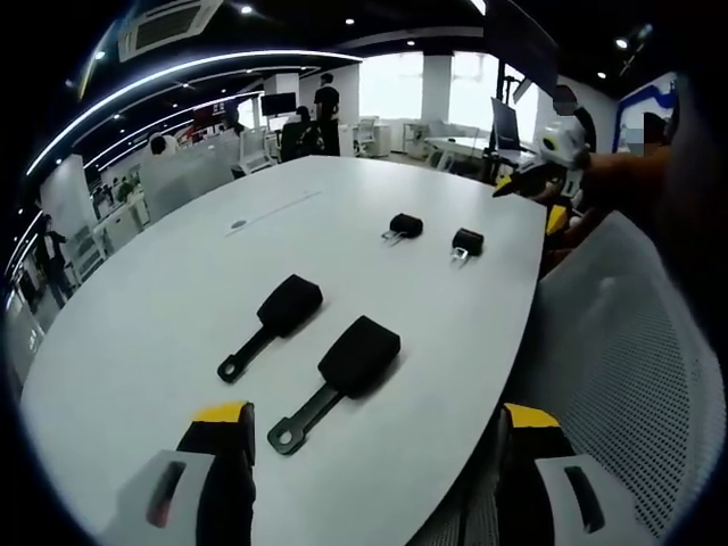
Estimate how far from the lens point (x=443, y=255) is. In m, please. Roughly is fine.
0.37 metres
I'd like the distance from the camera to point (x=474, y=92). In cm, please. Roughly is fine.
295 centimetres
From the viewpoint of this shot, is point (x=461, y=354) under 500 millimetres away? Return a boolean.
true
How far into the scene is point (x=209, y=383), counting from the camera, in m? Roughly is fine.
0.21 metres
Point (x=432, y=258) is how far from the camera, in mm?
367 millimetres
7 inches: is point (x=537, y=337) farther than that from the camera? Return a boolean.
true
